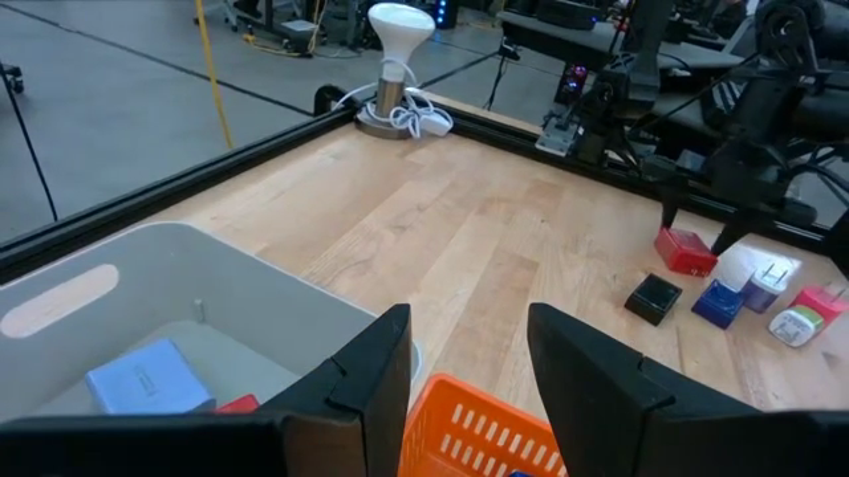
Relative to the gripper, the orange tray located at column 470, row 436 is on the right.
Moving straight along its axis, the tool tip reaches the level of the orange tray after 9.5 centimeters.
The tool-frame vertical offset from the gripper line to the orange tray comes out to 13.1 centimeters down.
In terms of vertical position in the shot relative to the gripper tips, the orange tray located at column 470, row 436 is further down.
